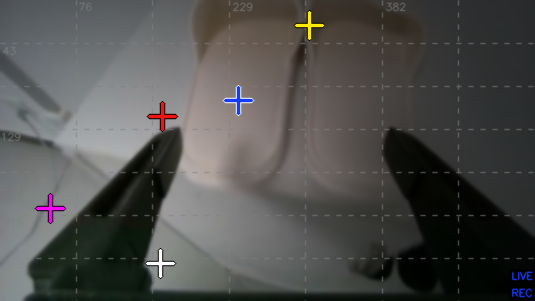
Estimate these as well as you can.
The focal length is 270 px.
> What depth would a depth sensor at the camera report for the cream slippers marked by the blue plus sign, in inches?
The camera is 9in from the cream slippers marked by the blue plus sign.
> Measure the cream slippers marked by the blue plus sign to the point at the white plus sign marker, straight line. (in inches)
Somewhere around 39in.
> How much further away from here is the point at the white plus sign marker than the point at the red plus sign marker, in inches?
About 31in further away.
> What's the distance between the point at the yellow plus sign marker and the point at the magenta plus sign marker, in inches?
They're about 52in apart.
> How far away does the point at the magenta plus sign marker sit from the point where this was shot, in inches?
44in or so.
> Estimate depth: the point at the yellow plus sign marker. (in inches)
About 10in.
